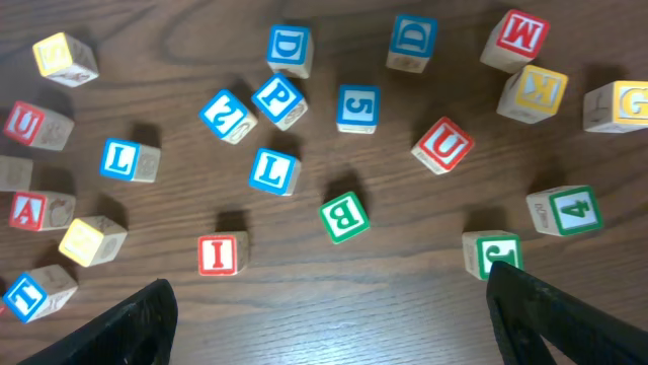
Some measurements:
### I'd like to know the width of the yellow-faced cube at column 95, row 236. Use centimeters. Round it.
Around 4 cm across.

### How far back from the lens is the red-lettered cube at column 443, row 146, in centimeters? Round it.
Around 24 cm.

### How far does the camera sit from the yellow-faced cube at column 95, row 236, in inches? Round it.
Roughly 10 in from the viewpoint.

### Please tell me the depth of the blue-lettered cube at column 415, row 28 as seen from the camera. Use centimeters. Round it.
Roughly 24 cm from the viewpoint.

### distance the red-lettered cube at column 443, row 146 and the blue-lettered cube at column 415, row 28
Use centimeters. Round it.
Looks like 9 cm.

